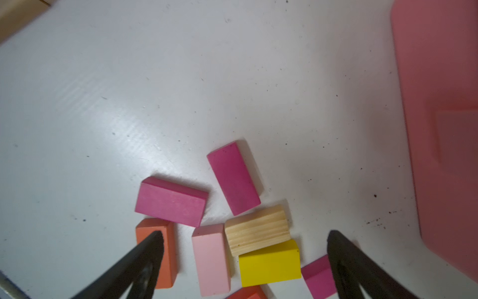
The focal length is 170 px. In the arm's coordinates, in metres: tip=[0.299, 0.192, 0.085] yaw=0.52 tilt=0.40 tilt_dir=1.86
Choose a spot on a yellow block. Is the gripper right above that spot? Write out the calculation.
Yellow block: pixel (269, 263)
Where the gripper would land: (236, 199)
Offset right in the image: about 0.034 m
Offset up in the image: about -0.064 m
Image right, in the arm's axes = (cos(yaw), sin(yaw)) = (cos(0.52), sin(0.52)) = (0.868, 0.497)
Image up, in the arm's axes = (-sin(yaw), cos(yaw)) = (-0.497, 0.868)
Move = offset right * image right + offset up * image up = 0.034 * (0.868, 0.497) + (-0.064) * (-0.497, 0.868) = (0.061, -0.039) m
Target = tip + move = (0.299, 0.192) + (0.061, -0.039) = (0.360, 0.153) m
Distance to move = sqrt(0.061^2 + (-0.039)^2) = 0.072 m
Lined up (within 0.02 m)? 0.072 >= 0.02, so no
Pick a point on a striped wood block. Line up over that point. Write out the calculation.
Striped wood block: pixel (256, 230)
Where the gripper would land: (236, 199)
Offset right in the image: about 0.019 m
Offset up in the image: about -0.031 m
Image right, in the arm's axes = (cos(yaw), sin(yaw)) = (cos(0.52), sin(0.52)) = (0.868, 0.497)
Image up, in the arm's axes = (-sin(yaw), cos(yaw)) = (-0.497, 0.868)
Move = offset right * image right + offset up * image up = 0.019 * (0.868, 0.497) + (-0.031) * (-0.497, 0.868) = (0.032, -0.017) m
Target = tip + move = (0.299, 0.192) + (0.032, -0.017) = (0.331, 0.175) m
Distance to move = sqrt(0.032^2 + (-0.017)^2) = 0.036 m
Lined up before the move (within 0.02 m)? 0.036 >= 0.02, so no
